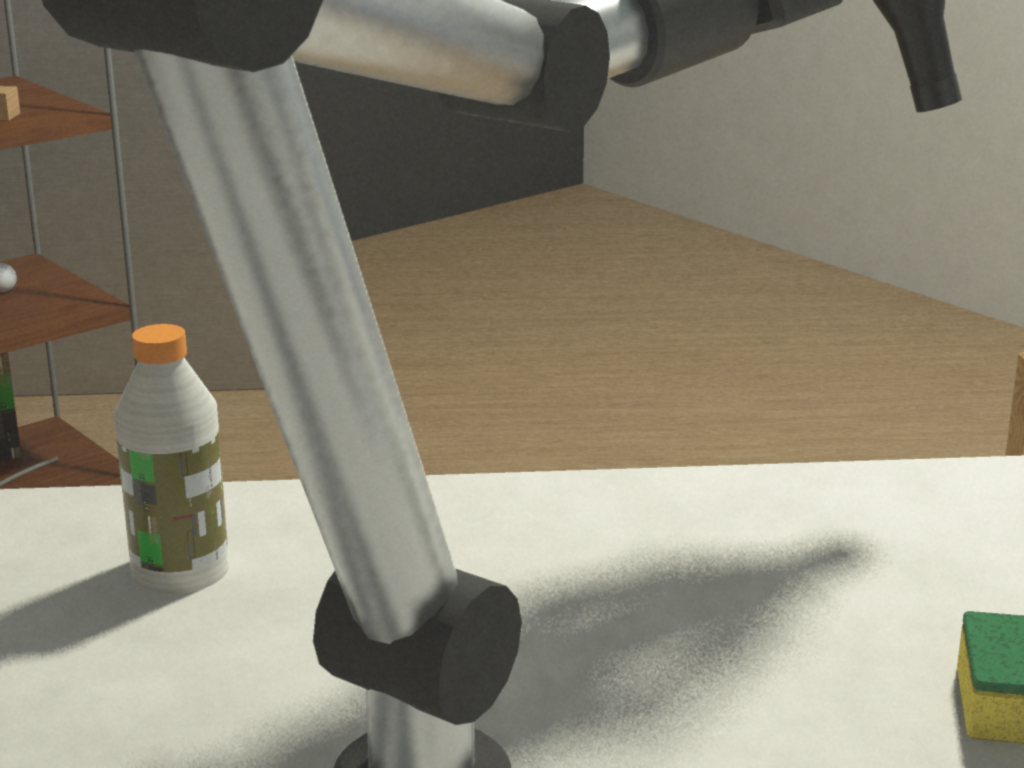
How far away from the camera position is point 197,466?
0.977 metres

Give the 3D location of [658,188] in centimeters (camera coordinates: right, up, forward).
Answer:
(38.3, 51.1, 434.7)

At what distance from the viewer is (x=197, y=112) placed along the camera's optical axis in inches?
21.80

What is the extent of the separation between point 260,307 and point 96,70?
100.12 inches

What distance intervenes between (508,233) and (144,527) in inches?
127.04

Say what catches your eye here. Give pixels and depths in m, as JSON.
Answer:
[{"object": "bottle", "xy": [170, 469], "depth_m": 0.969}]

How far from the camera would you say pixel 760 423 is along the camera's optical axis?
3.130m

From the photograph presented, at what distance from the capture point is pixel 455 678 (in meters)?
0.726

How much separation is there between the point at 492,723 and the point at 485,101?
12.78 inches

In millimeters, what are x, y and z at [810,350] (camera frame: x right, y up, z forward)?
(621, 70, 3462)

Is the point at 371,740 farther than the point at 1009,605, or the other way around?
the point at 1009,605

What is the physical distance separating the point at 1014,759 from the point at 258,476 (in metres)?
2.195

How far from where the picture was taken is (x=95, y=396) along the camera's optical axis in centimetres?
325.0

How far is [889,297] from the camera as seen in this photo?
3.750m

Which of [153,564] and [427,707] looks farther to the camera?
[153,564]

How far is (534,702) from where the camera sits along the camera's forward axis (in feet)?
2.942

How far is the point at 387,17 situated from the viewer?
648 mm

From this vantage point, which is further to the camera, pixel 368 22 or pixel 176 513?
pixel 176 513
